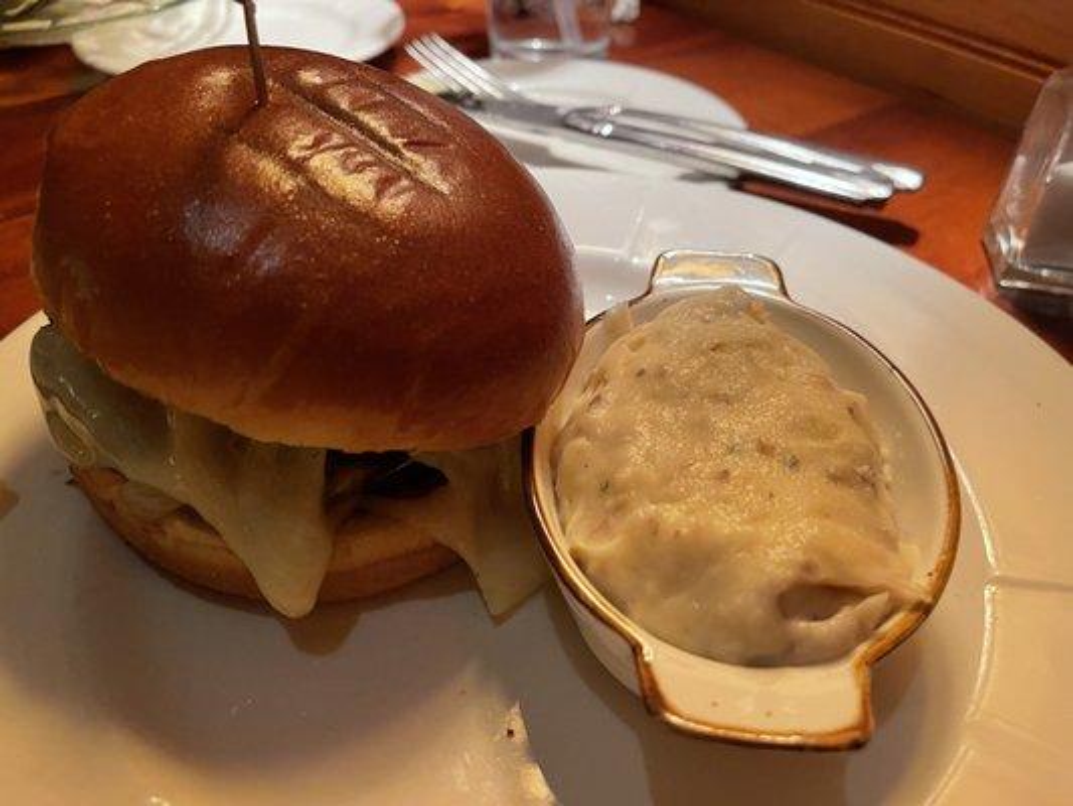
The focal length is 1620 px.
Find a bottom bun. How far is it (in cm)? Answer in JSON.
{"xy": [224, 573], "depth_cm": 38.0}
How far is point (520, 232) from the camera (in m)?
0.370
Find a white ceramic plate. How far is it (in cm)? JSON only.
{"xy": [588, 95], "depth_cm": 58.2}
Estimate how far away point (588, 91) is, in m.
0.585
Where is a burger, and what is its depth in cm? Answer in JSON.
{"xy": [296, 327], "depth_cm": 34.9}
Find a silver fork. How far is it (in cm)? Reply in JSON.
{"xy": [661, 123], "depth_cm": 53.6}
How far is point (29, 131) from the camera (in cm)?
55.7
